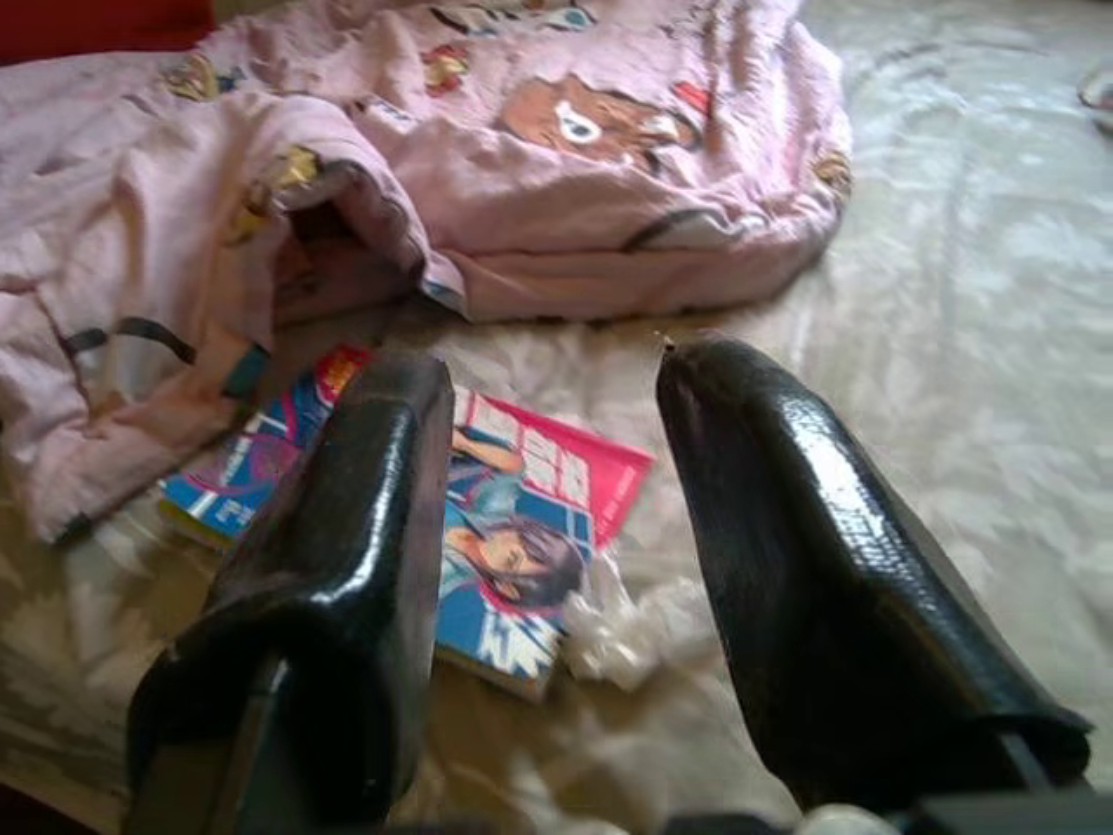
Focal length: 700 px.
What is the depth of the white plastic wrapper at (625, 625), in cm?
31.5
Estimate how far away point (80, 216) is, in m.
0.454
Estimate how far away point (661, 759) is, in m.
0.288
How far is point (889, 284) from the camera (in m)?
0.529
